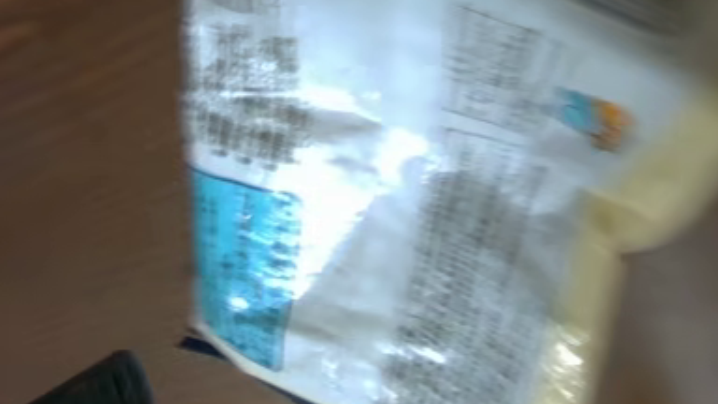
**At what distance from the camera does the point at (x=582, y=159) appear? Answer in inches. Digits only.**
7.0

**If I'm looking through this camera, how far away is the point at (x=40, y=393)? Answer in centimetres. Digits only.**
28.1

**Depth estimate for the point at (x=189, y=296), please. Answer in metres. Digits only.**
0.234

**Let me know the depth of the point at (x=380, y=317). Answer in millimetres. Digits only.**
203

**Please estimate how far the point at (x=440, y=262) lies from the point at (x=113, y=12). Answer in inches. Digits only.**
4.7

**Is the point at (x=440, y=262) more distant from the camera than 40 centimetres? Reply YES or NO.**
NO

